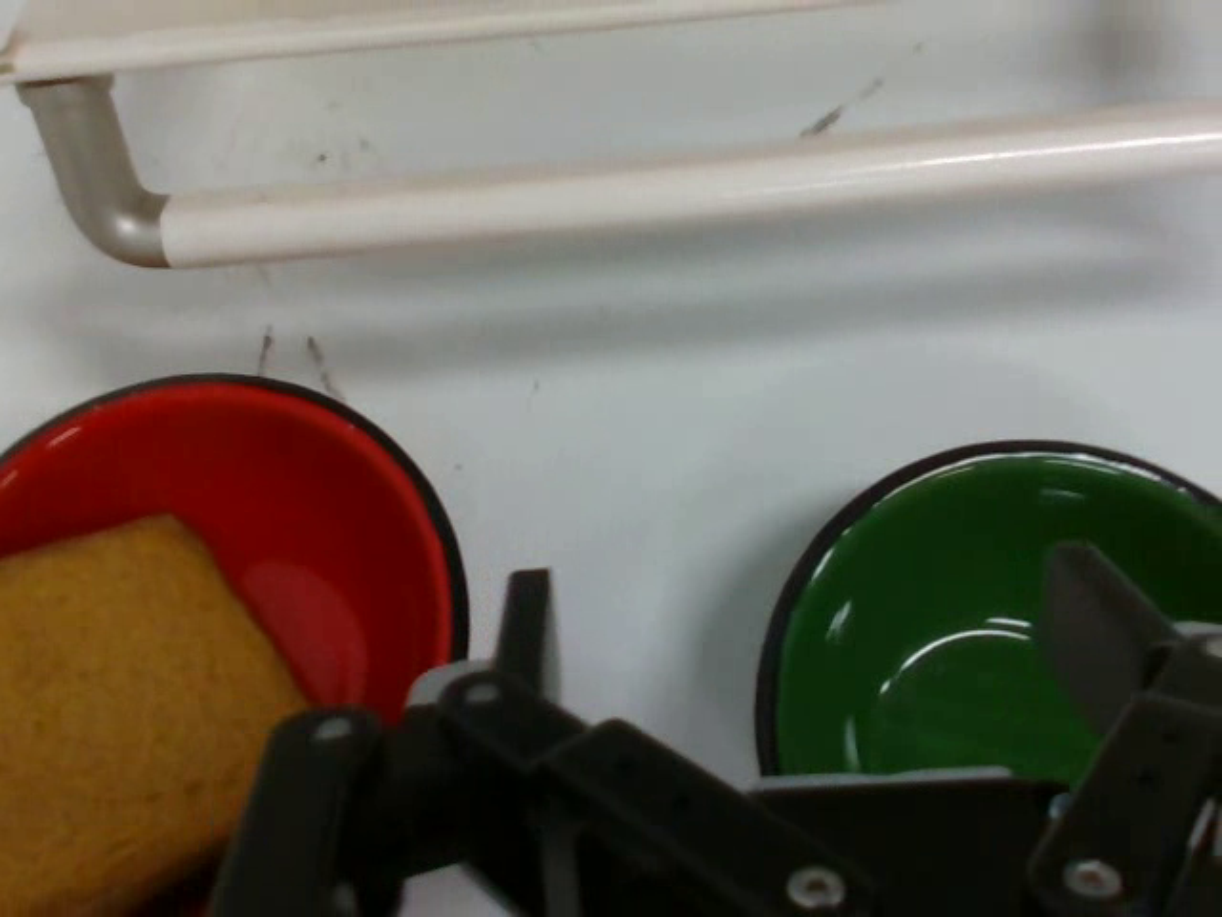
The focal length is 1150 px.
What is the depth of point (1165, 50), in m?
0.42
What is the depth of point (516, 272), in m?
0.39
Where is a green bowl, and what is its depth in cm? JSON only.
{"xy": [902, 663], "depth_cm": 32.5}
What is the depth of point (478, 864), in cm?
13.6
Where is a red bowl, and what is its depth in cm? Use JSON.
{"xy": [319, 520], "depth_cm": 33.8}
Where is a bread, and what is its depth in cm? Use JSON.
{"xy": [146, 688], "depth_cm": 30.6}
